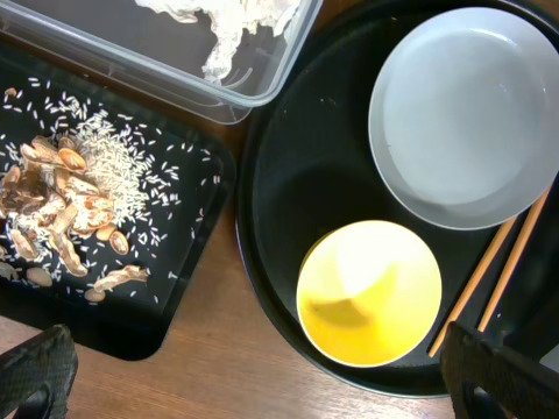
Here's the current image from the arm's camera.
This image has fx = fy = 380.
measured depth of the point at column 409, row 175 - 34.6 centimeters.
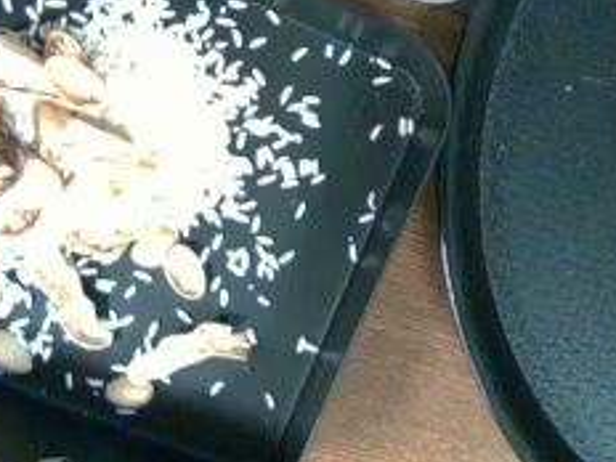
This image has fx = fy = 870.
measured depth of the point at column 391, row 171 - 32.3 centimeters.
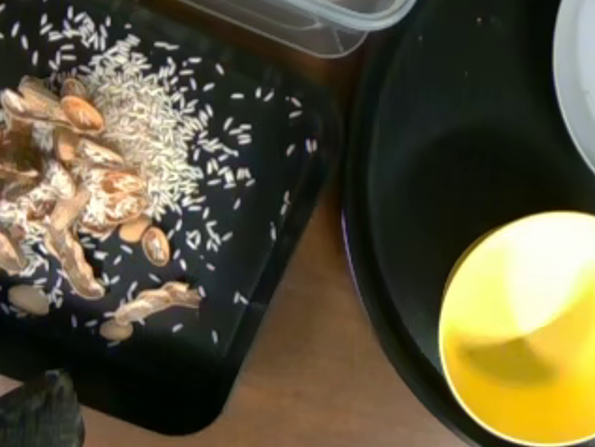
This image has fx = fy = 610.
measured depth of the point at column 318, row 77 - 32.0 centimeters.
